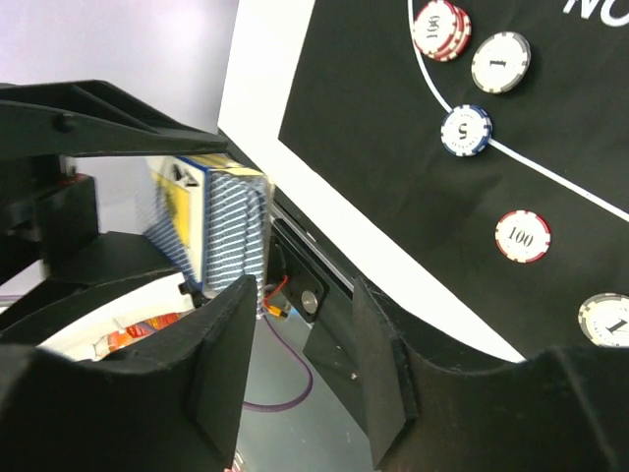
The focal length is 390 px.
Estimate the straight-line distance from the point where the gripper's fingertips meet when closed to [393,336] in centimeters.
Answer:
6.6

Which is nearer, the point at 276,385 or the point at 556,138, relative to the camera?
the point at 556,138

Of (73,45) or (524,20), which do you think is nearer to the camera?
(524,20)

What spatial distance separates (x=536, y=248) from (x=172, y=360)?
0.957 ft

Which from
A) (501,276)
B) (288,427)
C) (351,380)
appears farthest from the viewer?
(288,427)

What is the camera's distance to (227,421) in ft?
0.335

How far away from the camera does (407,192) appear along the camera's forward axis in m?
0.374

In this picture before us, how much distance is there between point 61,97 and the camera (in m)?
0.184

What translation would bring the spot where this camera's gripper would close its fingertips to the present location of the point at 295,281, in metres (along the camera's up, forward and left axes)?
(-0.045, 0.376, 0.020)

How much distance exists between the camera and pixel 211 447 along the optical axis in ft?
0.282

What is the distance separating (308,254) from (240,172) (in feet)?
1.112

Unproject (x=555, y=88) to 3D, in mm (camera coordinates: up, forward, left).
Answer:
(101, 265, -168)

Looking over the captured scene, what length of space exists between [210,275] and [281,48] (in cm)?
39.2

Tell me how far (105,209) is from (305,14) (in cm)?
47.6

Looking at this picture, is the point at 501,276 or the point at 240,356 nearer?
the point at 240,356

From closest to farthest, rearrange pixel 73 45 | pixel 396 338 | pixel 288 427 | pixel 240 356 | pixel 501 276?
pixel 396 338, pixel 240 356, pixel 501 276, pixel 73 45, pixel 288 427

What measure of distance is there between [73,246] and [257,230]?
0.405ft

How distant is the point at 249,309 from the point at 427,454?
0.080m

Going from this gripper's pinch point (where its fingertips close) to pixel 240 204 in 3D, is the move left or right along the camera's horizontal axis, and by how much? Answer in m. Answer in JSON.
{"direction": "left", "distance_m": 0.029}

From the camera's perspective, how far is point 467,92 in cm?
31.4

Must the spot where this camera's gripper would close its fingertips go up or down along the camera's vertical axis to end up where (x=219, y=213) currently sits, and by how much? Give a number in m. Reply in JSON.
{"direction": "up", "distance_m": 0.028}

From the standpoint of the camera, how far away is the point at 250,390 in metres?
0.690

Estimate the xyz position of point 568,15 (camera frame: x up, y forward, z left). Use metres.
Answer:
(0.145, 0.253, -0.170)

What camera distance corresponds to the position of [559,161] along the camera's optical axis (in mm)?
269

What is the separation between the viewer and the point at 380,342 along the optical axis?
9.8 centimetres

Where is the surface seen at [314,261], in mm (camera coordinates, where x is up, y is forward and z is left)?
(-34, 501, -3)

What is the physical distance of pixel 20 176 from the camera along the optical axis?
0.174 meters
